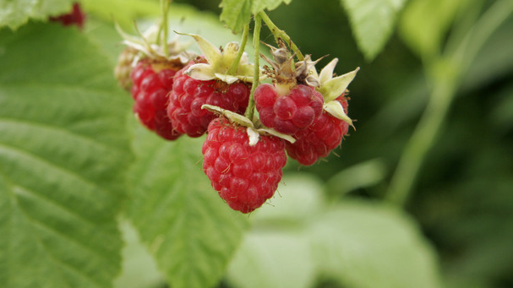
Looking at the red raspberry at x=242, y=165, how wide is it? 1.9 cm.
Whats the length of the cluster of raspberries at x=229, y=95 4.7 cm.
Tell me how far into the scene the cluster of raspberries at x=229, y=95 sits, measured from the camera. 18.7 cm.
